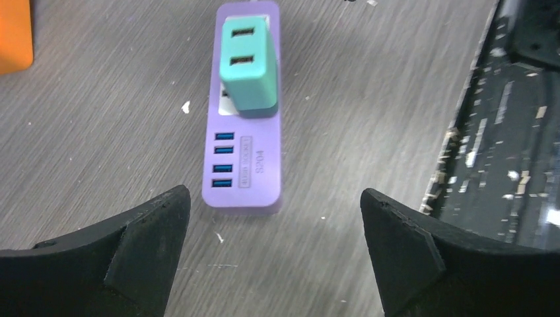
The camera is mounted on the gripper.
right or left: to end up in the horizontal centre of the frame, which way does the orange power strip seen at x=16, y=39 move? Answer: right
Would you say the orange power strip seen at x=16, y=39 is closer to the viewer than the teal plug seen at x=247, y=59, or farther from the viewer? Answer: farther
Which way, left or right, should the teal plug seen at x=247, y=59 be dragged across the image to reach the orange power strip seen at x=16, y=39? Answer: left
